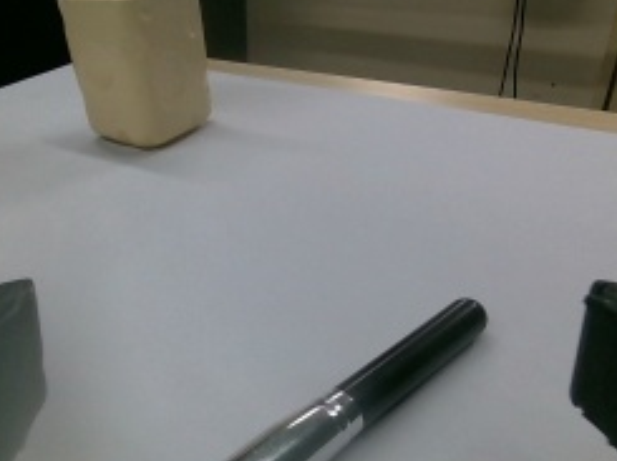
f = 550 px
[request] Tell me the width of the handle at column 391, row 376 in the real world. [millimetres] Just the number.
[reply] 15
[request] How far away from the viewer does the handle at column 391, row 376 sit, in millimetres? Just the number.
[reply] 193
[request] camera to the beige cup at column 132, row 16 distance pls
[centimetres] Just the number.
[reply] 36
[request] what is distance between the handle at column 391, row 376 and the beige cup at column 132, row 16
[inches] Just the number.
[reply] 11
